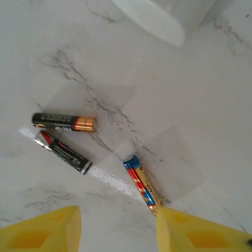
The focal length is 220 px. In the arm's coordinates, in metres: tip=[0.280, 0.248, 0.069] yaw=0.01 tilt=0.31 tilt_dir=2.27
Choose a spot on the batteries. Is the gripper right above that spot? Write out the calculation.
Batteries: at (64, 122)
Going straight down, the gripper lands at: (134, 174)
Offset right in the picture: about -0.046 m
Offset up in the picture: about 0.031 m
Picture right, in the arm's axes = (cos(yaw), sin(yaw)) = (cos(0.01), sin(0.01)) = (1.000, 0.010)
Picture up, in the arm's axes = (-sin(yaw), cos(yaw)) = (-0.010, 1.000)
Move = offset right * picture right + offset up * picture up = -0.046 * (1.000, 0.010) + 0.031 * (-0.010, 1.000) = (-0.046, 0.031) m
Goal = tip + move = (0.280, 0.248) + (-0.046, 0.031) = (0.234, 0.279) m
Distance to move = sqrt((-0.046)^2 + 0.031^2) = 0.055 m
Lined up (within 0.02 m)? 0.055 >= 0.02, so no
